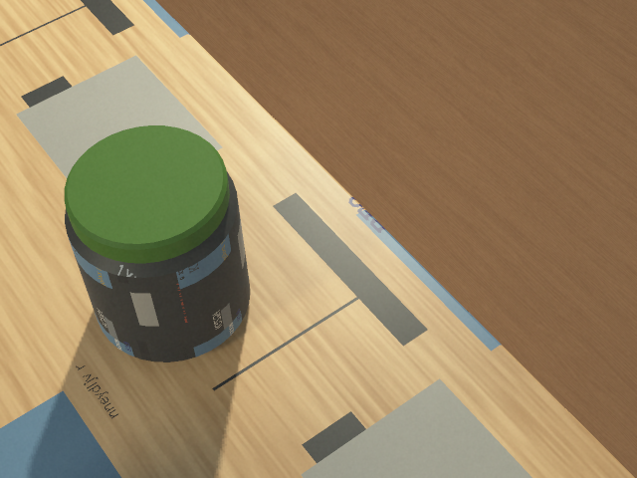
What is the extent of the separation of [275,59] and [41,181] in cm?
141.7

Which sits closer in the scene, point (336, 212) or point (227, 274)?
point (227, 274)

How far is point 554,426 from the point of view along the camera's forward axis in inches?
22.04

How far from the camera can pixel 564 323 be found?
1666 millimetres

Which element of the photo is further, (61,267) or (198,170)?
(61,267)

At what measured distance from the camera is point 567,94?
1973 mm

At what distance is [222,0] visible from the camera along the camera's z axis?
216.7 cm

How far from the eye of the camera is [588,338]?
64.87 inches

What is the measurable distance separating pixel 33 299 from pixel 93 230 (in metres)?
0.13

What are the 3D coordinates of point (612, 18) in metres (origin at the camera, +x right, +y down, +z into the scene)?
(0.582, -0.436, 2.098)

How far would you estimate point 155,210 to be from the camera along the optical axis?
0.52 metres

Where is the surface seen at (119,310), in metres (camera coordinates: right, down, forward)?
(-0.103, 0.037, 0.550)

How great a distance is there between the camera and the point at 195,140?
1.800ft

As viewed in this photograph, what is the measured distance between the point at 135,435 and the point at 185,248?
4.51 inches

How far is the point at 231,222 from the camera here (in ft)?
1.77

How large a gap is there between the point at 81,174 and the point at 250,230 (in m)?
0.14

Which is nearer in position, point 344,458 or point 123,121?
point 344,458
